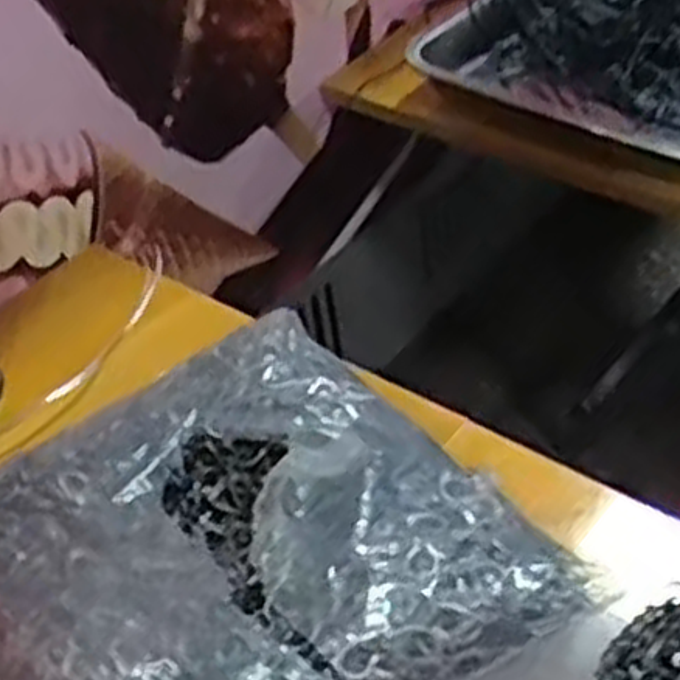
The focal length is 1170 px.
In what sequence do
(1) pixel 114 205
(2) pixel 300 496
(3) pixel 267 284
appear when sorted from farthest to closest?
(3) pixel 267 284
(1) pixel 114 205
(2) pixel 300 496

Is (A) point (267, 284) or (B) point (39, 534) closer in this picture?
(B) point (39, 534)

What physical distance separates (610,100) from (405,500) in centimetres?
42.2

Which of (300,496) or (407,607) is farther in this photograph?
(300,496)

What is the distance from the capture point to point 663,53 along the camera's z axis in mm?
835

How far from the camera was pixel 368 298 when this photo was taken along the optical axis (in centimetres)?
117.2

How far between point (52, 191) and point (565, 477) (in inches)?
14.82

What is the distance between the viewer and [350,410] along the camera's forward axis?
59.8cm

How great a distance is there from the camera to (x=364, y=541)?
0.51m

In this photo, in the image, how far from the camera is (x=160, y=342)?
716 millimetres

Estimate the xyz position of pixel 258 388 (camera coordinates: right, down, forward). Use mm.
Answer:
(-41, 25, 604)

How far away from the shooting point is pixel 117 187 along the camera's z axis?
793 millimetres

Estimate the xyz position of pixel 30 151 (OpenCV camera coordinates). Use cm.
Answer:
(-18.9, -11.5, 73.6)

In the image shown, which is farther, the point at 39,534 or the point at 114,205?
the point at 114,205

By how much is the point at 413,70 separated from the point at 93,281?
274 millimetres

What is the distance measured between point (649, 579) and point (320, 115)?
47.3 cm

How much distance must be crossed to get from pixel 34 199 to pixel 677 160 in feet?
1.33

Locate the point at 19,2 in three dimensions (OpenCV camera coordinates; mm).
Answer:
(-184, -195, 696)

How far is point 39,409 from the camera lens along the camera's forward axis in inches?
26.80

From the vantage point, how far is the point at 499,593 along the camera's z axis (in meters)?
0.49

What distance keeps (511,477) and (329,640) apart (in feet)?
0.61

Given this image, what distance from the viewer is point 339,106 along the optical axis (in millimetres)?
906

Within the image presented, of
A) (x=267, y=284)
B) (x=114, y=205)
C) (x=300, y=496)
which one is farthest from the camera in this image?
(x=267, y=284)
